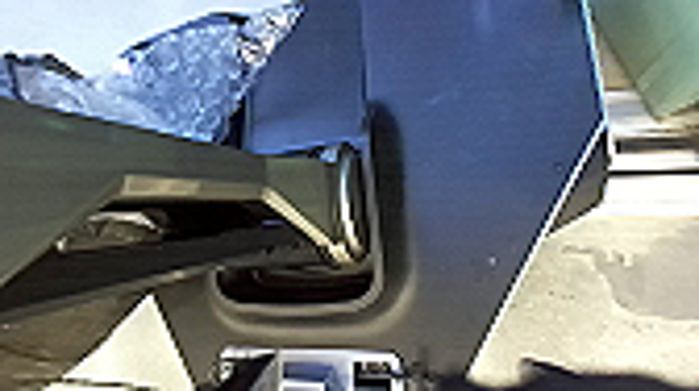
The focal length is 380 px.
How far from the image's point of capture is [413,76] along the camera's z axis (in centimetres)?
40.7

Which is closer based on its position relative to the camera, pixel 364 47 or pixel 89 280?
pixel 89 280

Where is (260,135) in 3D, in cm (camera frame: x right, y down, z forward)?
(-11.6, -7.9, 49.2)

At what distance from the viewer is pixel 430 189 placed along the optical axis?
0.384 meters

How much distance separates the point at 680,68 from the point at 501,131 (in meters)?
0.310

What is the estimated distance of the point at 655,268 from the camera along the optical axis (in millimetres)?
577

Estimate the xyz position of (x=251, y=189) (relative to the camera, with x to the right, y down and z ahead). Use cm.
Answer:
(-6.7, -0.4, 25.8)

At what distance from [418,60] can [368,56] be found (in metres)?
0.058

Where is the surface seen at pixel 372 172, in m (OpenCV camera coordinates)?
(0.024, -0.023, 0.375)

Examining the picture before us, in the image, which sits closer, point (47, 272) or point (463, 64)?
point (47, 272)

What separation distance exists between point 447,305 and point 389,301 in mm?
57

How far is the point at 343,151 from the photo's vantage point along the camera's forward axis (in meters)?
0.363

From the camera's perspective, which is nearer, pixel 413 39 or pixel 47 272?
pixel 47 272

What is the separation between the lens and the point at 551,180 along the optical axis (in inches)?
13.94

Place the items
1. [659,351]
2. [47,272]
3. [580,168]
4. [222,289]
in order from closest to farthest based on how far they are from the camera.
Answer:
[47,272] → [580,168] → [222,289] → [659,351]

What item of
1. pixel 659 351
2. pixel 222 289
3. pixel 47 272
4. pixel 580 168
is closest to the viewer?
pixel 47 272

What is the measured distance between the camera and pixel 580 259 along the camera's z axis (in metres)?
0.608

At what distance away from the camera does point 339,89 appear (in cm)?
45.0

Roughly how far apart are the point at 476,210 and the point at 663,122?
41.4cm

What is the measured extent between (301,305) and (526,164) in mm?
265

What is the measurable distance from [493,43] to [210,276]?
397 mm

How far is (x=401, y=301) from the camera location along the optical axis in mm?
379

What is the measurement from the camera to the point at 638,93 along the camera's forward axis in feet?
1.892
